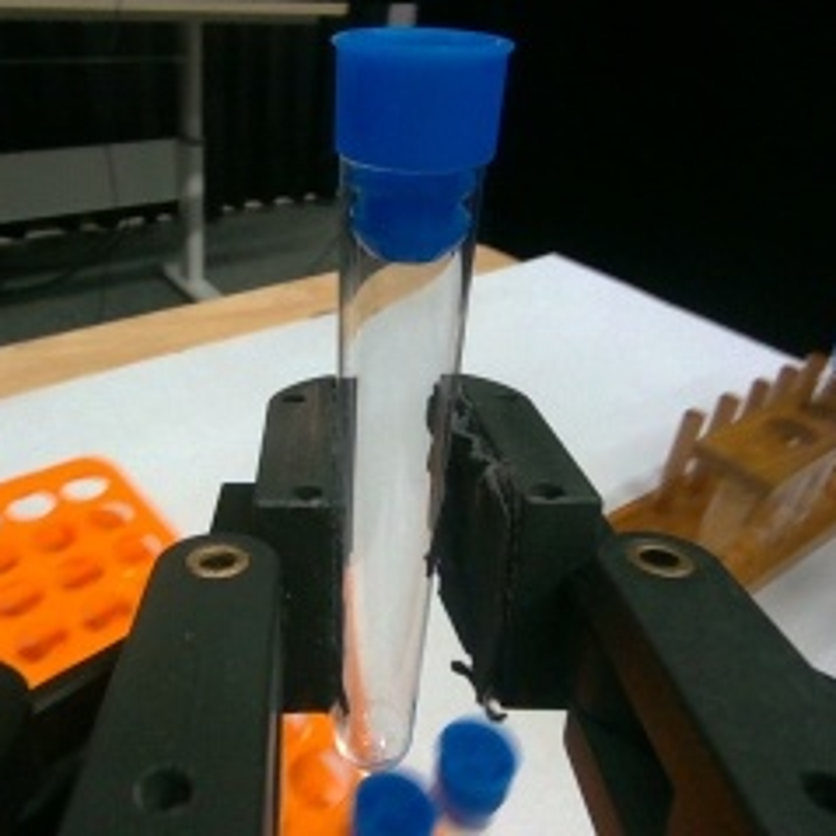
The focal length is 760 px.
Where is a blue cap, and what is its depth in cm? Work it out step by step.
Pixel: (386, 792)
Endpoints: (355, 802), (431, 802)
Span in the image = 431 - 355 = 76 px
Real span: about 1.5 cm
Depth = focal length * real span / span in the image = 760 * 1.5 / 76 = 15.0 cm
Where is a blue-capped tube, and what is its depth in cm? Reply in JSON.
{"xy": [421, 75], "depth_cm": 5.6}
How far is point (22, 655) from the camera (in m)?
0.243
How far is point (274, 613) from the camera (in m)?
0.065
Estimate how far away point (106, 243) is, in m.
2.295
